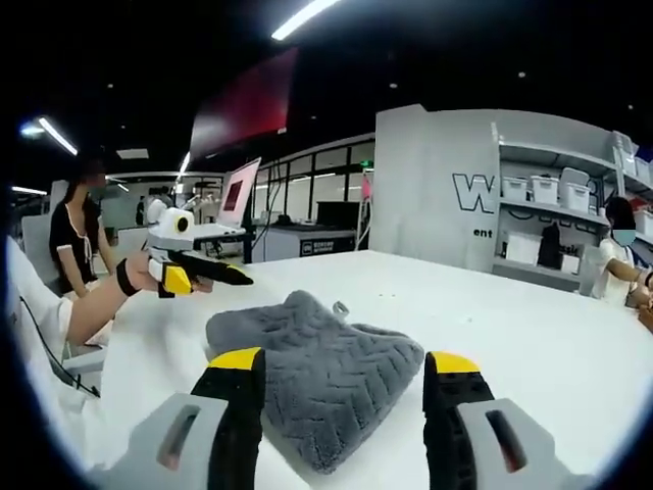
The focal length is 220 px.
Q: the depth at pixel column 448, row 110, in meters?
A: The depth is 2.168 m.
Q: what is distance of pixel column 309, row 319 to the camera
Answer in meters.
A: 0.251 m from the camera.
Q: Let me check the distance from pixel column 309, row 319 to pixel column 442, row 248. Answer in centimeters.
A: 103.1 cm or so.
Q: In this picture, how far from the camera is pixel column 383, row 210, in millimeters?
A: Maybe 2805 mm.
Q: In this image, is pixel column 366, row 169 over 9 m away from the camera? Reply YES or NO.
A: NO.
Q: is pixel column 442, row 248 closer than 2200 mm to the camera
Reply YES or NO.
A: YES.
